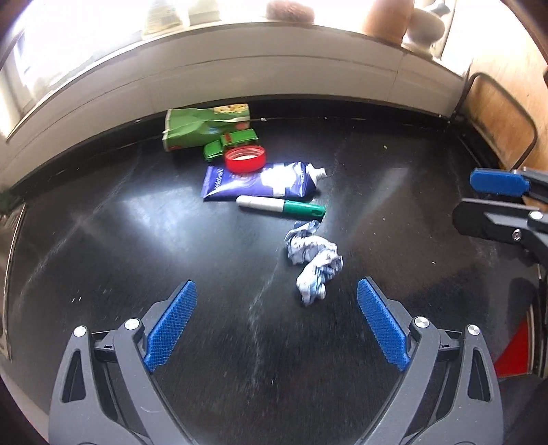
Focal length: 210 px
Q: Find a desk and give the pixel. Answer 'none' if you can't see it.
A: <137, 240>
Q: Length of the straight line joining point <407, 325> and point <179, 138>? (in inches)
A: 12.2
